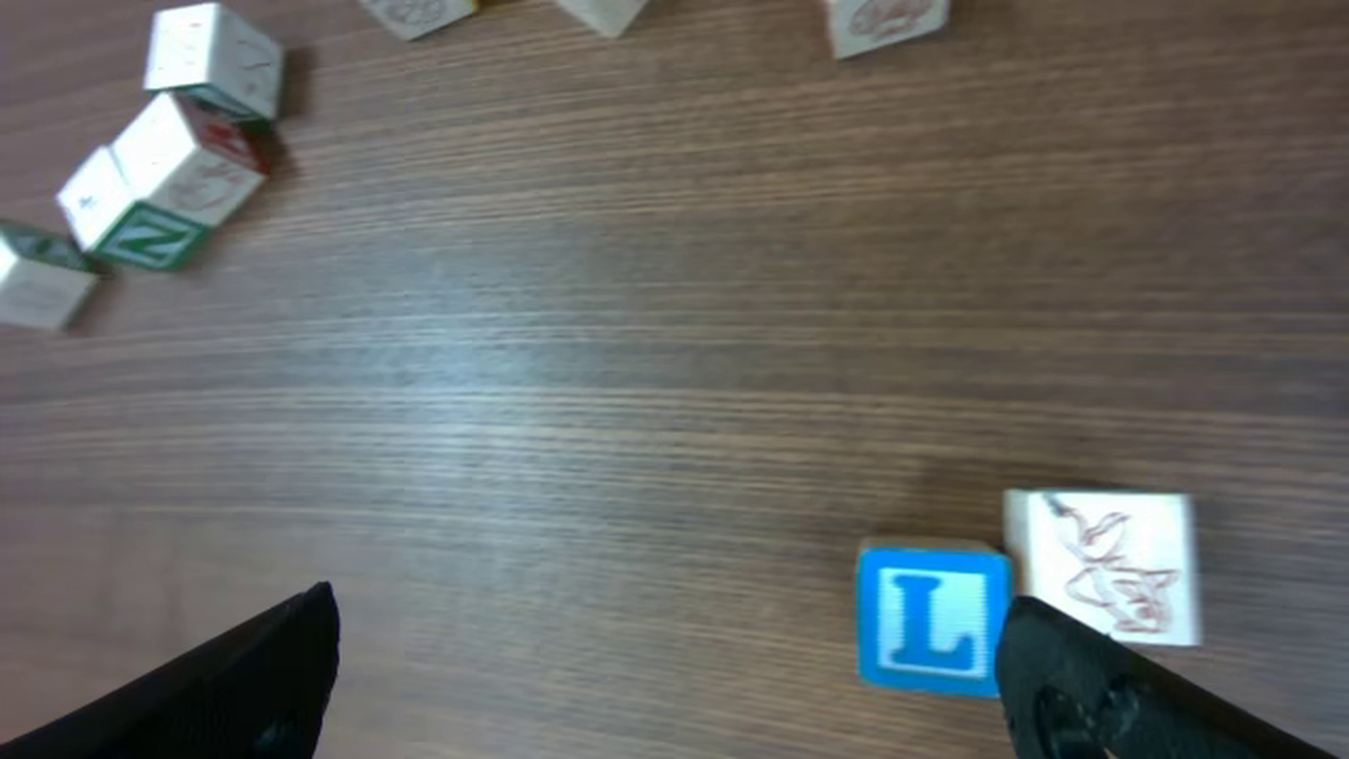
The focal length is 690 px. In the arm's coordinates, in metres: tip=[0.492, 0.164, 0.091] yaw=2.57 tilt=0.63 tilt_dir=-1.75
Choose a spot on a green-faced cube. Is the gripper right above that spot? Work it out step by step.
Green-faced cube: at (49, 277)
Going straight down, the gripper lands at: (763, 554)
Error right in the image ≈ -0.279 m
Error up in the image ≈ 0.099 m
Image right, in the arm's axes = (cos(yaw), sin(yaw)) = (cos(2.57), sin(2.57)) = (-0.841, 0.541)
Image up, in the arm's axes = (-sin(yaw), cos(yaw)) = (-0.541, -0.841)
Move = error right × image right + error up × image up = -0.279 × (-0.841, 0.541) + 0.099 × (-0.541, -0.841) = (0.181, -0.234) m
New position = tip + move = (0.492, 0.164) + (0.181, -0.234) = (0.673, -0.070) m
Distance to move = √(0.181² + (-0.234)²) = 0.296 m
Lined up (within 0.02 m)? 0.296 ≥ 0.02, so no
